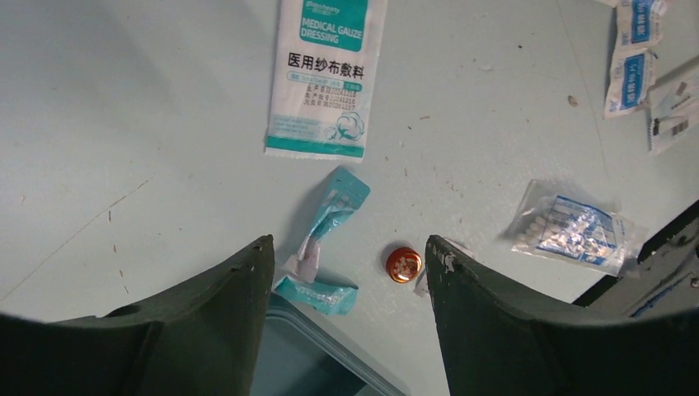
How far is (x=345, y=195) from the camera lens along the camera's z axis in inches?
8.75

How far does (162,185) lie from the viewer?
0.195 metres

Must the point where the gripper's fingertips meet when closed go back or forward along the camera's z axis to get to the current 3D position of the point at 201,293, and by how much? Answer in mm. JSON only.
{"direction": "back", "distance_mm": 64}

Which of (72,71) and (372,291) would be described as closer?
(72,71)

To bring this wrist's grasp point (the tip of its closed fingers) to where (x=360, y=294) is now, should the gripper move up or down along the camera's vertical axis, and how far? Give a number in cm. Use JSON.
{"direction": "down", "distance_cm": 5.0}

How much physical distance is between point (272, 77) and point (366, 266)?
139mm

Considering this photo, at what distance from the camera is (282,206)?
22.0 cm

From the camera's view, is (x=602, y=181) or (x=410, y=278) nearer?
(x=410, y=278)

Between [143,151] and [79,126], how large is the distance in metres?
0.030

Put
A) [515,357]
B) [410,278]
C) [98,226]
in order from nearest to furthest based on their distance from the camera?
1. [515,357]
2. [98,226]
3. [410,278]

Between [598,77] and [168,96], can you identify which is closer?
[168,96]

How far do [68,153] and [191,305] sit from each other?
154 millimetres

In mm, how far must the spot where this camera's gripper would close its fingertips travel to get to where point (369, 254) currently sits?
104

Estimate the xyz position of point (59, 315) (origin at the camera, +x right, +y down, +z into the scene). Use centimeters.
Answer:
(-16.6, 6.6, 19.9)

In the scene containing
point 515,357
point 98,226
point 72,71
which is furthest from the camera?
point 98,226

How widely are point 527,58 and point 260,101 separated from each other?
0.593 ft

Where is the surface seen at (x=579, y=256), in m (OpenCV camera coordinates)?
(0.189, 0.049, 0.293)

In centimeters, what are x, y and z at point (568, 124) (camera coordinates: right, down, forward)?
(16.5, -5.6, 26.9)

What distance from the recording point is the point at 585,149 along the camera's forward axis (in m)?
0.282

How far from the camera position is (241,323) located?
0.342 feet

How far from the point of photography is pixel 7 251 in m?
0.182

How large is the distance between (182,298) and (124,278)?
0.507 feet

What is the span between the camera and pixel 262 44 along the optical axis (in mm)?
188

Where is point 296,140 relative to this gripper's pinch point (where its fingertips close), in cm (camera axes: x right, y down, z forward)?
(-3.1, -5.3, 5.9)

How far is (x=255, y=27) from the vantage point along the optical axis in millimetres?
185

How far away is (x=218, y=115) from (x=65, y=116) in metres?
0.071

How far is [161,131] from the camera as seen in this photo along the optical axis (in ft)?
0.612
